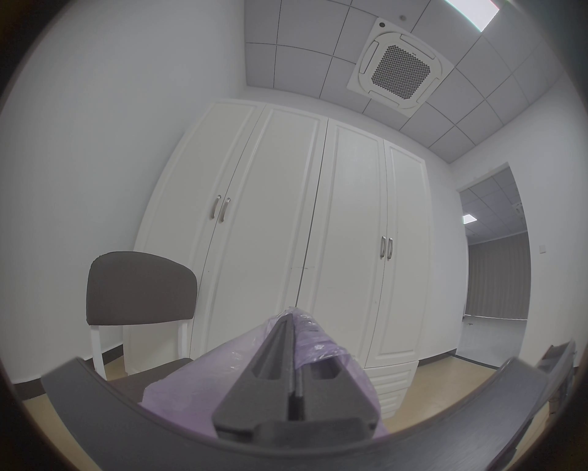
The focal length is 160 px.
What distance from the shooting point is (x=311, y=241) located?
2.201 ft

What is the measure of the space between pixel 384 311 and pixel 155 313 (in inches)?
35.97

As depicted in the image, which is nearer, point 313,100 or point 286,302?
point 286,302

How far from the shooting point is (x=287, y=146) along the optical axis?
752mm

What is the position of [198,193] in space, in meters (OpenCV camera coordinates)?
(-0.432, -0.195, 0.641)

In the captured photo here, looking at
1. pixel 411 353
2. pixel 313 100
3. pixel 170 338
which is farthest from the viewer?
pixel 313 100

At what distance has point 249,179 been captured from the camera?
2.255 feet

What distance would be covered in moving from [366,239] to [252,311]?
593mm

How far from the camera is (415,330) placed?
658 mm

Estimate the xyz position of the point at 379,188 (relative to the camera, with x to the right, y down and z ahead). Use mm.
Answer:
(469, -261, 784)

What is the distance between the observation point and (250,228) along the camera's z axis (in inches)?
25.40

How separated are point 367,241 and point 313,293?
34.7cm

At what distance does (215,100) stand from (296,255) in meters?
1.081

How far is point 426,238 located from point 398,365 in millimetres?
733

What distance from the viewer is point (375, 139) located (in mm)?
864

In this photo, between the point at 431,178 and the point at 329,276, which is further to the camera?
the point at 431,178

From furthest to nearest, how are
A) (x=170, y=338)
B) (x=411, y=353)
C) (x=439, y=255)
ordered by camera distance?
(x=439, y=255) > (x=411, y=353) > (x=170, y=338)

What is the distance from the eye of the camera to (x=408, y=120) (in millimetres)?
1514

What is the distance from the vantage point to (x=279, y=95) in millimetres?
1559

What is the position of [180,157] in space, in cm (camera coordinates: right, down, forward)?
(-58.5, -40.5, 66.3)

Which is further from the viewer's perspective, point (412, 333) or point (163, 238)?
point (412, 333)

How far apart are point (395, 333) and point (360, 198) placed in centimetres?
71.3

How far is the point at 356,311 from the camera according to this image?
63.9 centimetres
